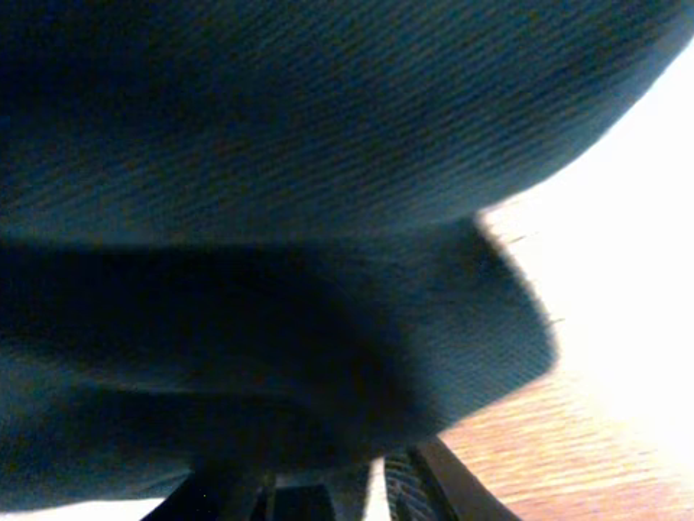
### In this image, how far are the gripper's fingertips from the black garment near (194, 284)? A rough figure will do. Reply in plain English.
The fingertips are 4 centimeters from the black garment.

